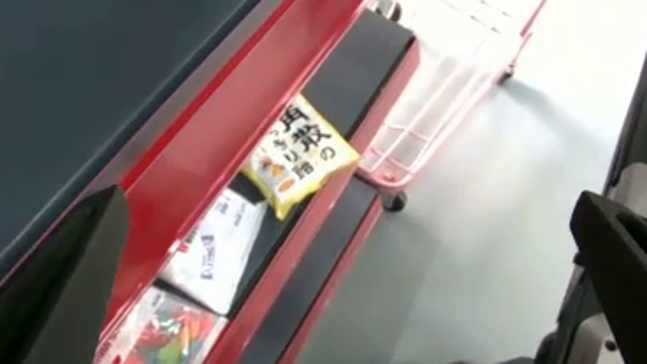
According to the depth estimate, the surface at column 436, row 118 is 1.4m from the camera.
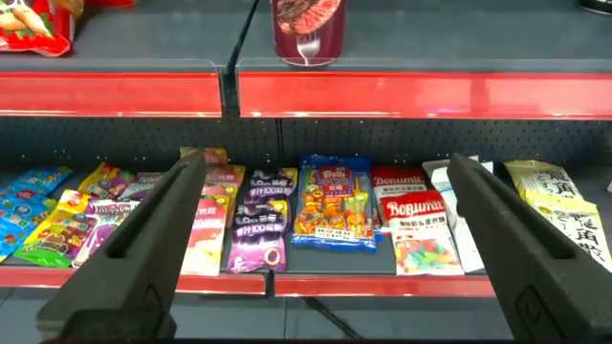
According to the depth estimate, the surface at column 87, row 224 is 0.7m from the camera.
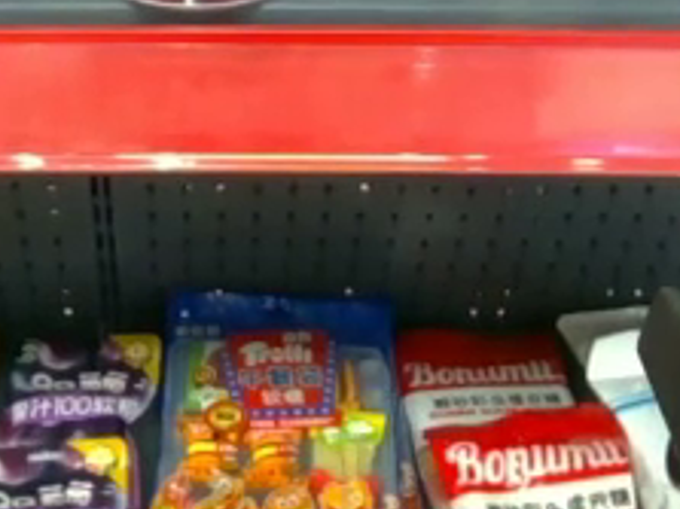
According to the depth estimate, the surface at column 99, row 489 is 0.6m from the camera.
